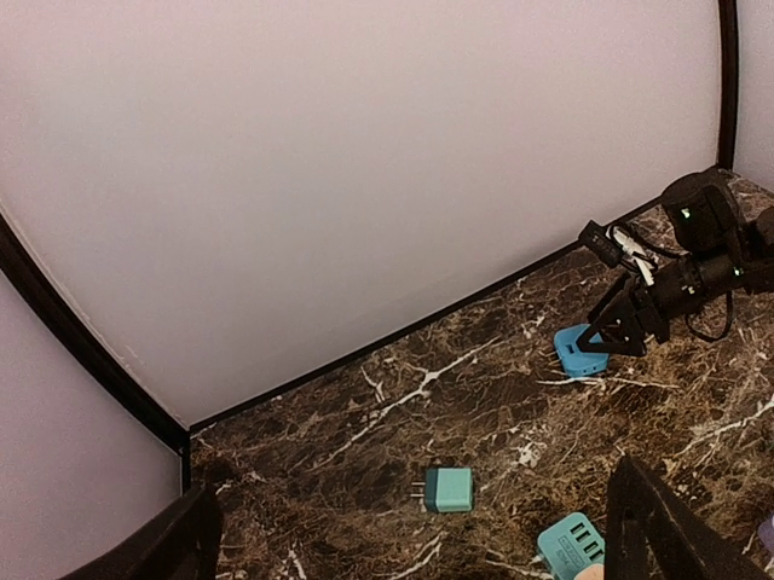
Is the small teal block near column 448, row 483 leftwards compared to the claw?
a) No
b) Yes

a)

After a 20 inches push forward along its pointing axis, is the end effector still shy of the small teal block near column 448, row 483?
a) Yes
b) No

b)

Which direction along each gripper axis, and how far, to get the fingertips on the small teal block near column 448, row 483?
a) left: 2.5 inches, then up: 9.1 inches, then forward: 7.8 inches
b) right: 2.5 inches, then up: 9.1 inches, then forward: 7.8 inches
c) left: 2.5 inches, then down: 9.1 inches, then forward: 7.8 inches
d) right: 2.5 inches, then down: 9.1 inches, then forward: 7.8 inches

d)

